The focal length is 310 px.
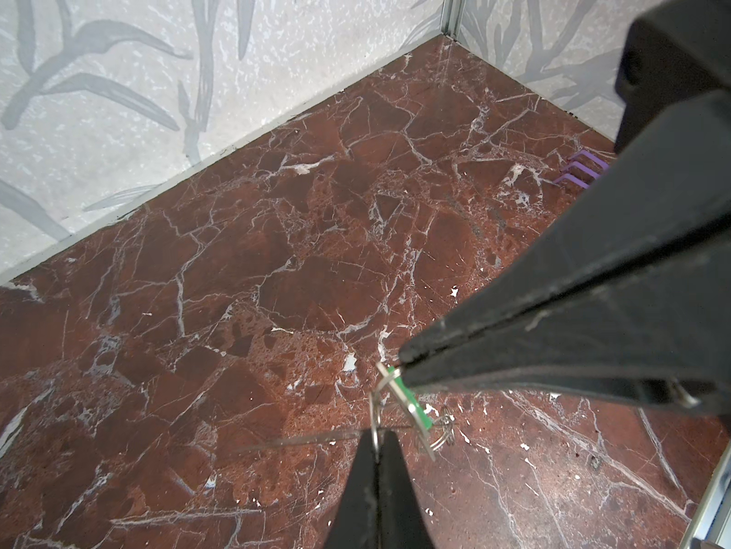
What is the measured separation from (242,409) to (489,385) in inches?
12.98

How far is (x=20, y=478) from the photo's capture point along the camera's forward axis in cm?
32.5

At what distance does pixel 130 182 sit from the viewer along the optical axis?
1.573 ft

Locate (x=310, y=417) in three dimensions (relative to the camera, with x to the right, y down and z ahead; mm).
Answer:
(-59, 146, 339)

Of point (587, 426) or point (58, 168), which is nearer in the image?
point (587, 426)

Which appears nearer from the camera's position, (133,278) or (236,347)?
(236,347)

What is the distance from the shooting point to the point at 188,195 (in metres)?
0.473

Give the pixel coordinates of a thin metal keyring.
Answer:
(374,413)

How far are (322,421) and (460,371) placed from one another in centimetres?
30.4

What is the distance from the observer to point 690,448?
0.313 metres

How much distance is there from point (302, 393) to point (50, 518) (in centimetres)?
25.1

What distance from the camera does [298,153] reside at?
0.506 meters

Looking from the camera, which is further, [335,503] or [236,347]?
[236,347]

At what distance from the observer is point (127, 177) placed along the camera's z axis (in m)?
0.472

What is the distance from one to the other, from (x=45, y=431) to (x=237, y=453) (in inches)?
8.10

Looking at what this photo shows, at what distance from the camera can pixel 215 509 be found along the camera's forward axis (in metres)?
0.307

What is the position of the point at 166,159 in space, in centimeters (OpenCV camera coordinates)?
(-30.7, -16.6, 49.3)

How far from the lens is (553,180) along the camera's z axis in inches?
18.69
